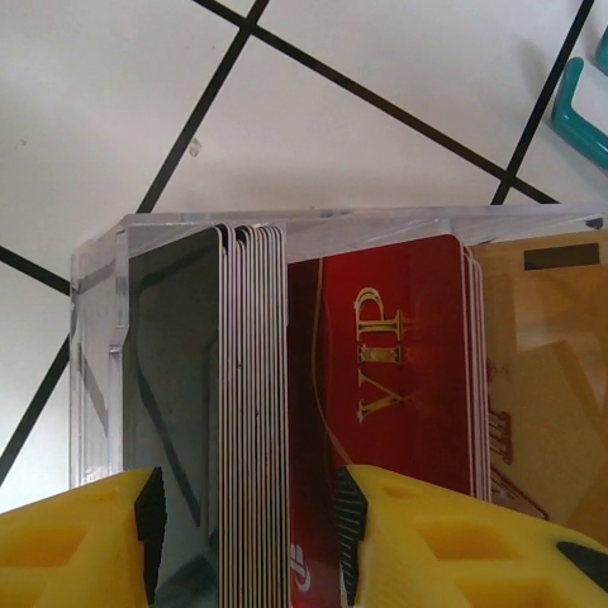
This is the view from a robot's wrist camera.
Q: The teal hook at (570, 126) — how far ahead of the fingertips along the approach axis?
A: 0.231 m
B: 0.107 m
C: 0.498 m
A: B
Q: Does the teal hook at (570, 126) lie left or right of the jaws?
A: right
B: left
A: A
